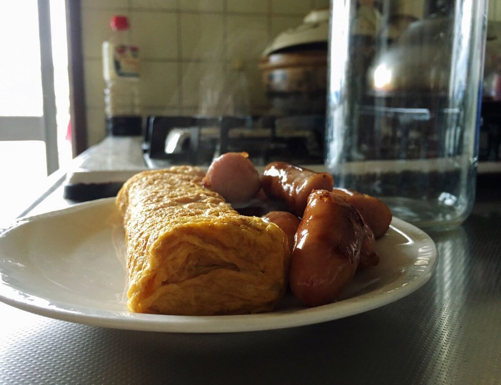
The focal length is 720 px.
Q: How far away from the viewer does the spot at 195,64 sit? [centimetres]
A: 158.2 centimetres
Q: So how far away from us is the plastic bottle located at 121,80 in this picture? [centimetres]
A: 152.4 centimetres
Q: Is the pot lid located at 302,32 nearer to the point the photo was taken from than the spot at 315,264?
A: no
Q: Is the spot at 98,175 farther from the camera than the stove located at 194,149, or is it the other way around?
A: the stove located at 194,149
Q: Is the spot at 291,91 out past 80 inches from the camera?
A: no
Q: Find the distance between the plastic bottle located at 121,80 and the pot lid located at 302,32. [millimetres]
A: 419 millimetres
